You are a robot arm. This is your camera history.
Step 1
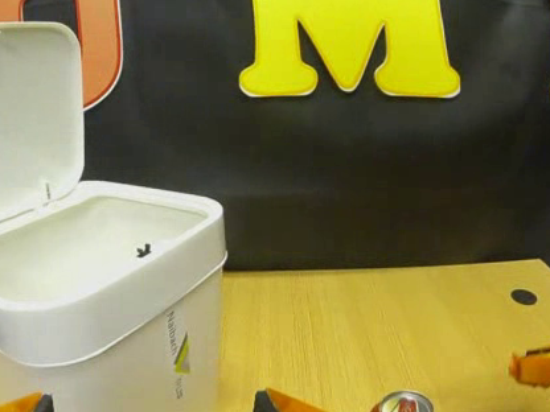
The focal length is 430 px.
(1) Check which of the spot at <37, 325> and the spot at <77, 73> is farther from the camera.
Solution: The spot at <77, 73>
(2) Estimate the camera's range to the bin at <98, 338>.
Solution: 0.211 m
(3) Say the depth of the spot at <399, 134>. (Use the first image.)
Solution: 0.645 m
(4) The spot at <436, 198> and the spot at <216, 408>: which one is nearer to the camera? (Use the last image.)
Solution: The spot at <216, 408>
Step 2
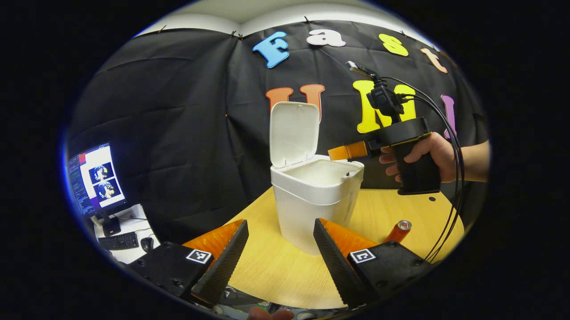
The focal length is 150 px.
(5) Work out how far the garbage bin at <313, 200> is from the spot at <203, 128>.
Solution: 0.725 m
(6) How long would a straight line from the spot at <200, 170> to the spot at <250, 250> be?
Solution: 0.571 m
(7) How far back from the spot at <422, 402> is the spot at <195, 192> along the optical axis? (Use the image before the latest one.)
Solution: 0.332 m
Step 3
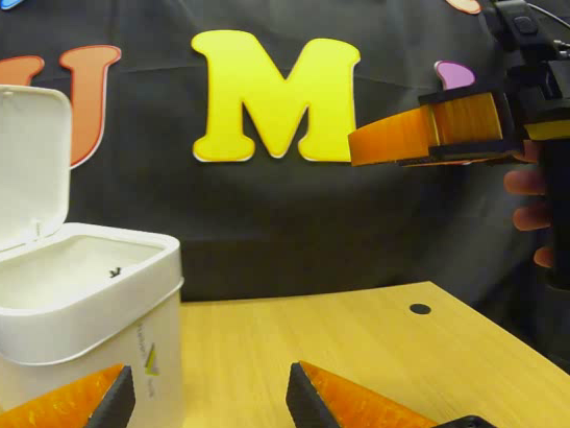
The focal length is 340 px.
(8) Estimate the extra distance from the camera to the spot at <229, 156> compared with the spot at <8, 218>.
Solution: 0.350 m
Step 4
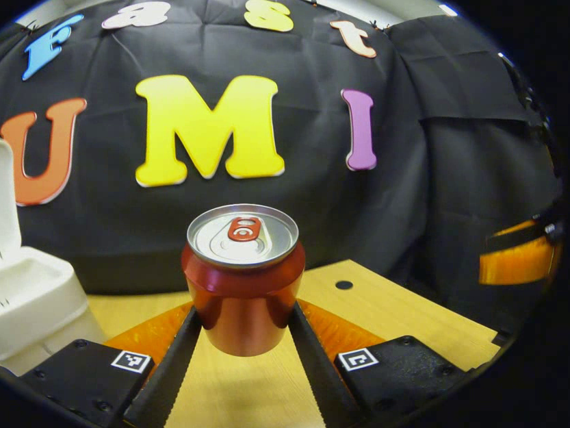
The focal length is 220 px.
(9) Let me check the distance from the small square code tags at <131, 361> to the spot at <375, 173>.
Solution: 0.742 m
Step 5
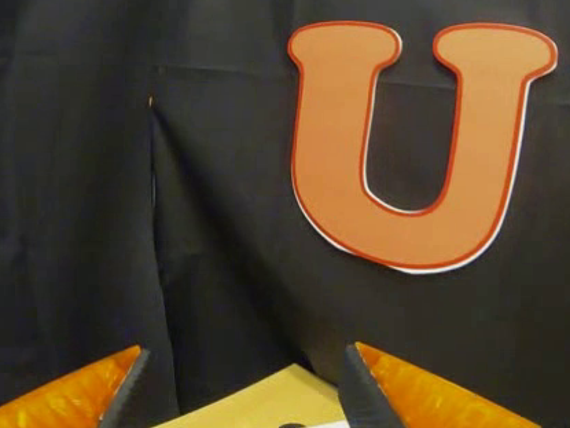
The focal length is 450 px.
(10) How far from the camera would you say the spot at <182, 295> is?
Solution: 0.774 m
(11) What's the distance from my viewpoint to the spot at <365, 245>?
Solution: 0.503 m
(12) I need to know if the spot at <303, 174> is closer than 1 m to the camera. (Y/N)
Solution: Y
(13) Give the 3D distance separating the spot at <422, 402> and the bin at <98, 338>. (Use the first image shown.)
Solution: 0.281 m
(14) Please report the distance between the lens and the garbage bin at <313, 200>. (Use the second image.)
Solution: 0.256 m
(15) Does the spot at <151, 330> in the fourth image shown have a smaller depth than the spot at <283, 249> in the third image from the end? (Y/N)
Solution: Y
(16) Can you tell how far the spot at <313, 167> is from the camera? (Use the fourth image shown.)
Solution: 0.557 m
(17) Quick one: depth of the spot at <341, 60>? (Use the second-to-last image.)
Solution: 0.515 m
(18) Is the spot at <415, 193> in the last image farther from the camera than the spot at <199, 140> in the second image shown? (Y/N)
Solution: N
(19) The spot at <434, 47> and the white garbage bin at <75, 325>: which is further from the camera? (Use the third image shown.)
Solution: The spot at <434, 47>
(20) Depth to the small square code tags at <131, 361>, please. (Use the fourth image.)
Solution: 0.051 m
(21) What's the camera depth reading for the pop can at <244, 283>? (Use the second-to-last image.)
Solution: 0.088 m
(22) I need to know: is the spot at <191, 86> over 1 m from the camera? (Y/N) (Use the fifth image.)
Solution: N
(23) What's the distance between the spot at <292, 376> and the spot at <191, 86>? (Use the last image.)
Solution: 0.552 m
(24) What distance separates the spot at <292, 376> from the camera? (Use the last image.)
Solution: 0.690 m
